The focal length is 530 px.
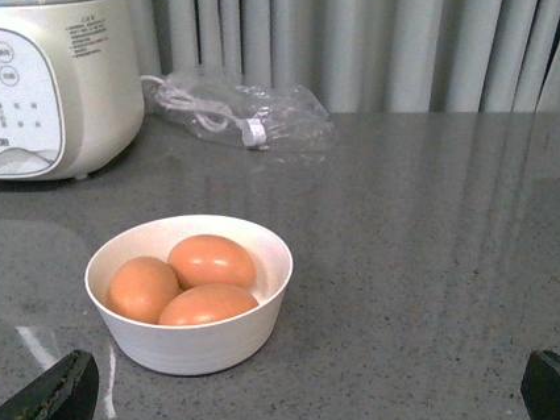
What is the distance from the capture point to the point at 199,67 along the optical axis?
0.702m

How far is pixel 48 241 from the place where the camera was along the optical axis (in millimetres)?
411

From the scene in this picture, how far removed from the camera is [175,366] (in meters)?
0.268

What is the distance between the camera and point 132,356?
276 mm

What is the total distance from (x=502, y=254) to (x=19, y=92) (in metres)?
0.408

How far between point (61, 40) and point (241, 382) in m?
0.322

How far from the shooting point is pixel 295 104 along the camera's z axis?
604mm

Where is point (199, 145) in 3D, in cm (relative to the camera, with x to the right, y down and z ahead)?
(-9.4, -7.5, 61.9)

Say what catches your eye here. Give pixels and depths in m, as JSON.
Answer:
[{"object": "bowl", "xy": [185, 346], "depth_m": 0.255}]

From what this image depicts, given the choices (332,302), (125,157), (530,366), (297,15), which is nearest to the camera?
(530,366)

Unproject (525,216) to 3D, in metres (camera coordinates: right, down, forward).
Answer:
(0.209, 0.006, 0.455)

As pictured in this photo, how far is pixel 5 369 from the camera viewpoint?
11.10 inches

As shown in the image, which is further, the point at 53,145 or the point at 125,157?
the point at 125,157

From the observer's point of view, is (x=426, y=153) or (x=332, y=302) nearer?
(x=332, y=302)

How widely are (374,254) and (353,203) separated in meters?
0.088

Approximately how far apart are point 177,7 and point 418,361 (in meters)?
0.545

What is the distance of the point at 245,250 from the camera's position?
32.8 cm

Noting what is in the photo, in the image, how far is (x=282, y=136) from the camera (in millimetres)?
595
